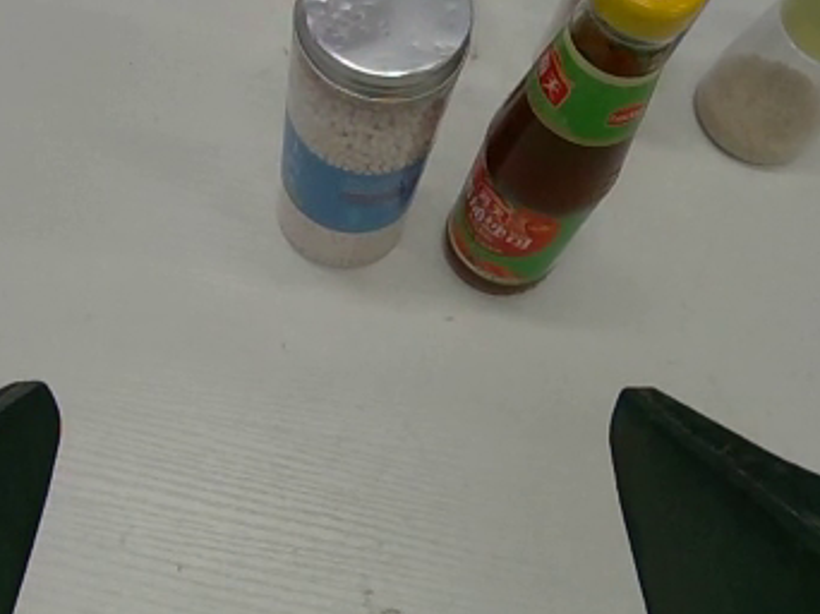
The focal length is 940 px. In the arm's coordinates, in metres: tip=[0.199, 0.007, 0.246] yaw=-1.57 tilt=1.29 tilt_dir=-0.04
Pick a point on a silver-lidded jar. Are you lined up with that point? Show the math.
Silver-lidded jar: pixel (382, 10)
Where the gripper would land if it went straight down: (279, 576)
Error right in the image ≈ 0.021 m
Error up in the image ≈ 0.154 m
Image right, in the arm's axes = (cos(yaw), sin(yaw)) = (cos(-1.57), sin(-1.57)) = (0.001, -1.000)
Image up, in the arm's axes = (-sin(yaw), cos(yaw)) = (1.000, 0.001)
Move = error right · image right + error up · image up = 0.021 · (0.001, -1.000) + 0.154 · (1.000, 0.001) = (0.154, -0.021) m
Target = tip + move = (0.199, 0.007) + (0.154, -0.021) = (0.353, -0.014) m
Distance to move = √(0.154² + (-0.021)²) = 0.155 m
Lined up (within 0.02 m)? 0.155 ≥ 0.02, so no
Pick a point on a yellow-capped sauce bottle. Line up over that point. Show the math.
Yellow-capped sauce bottle: pixel (557, 142)
Where the gripper would land if it went straight down: (279, 576)
Error right in the image ≈ 0.083 m
Error up in the image ≈ 0.127 m
Image right, in the arm's axes = (cos(yaw), sin(yaw)) = (cos(-1.57), sin(-1.57)) = (0.001, -1.000)
Image up, in the arm's axes = (-sin(yaw), cos(yaw)) = (1.000, 0.001)
Move = error right · image right + error up · image up = 0.083 · (0.001, -1.000) + 0.127 · (1.000, 0.001) = (0.127, -0.083) m
Target = tip + move = (0.199, 0.007) + (0.127, -0.083) = (0.326, -0.076) m
Distance to move = √(0.127² + (-0.083)²) = 0.152 m
Lined up before the move (within 0.02 m)? 0.152 ≥ 0.02, so no
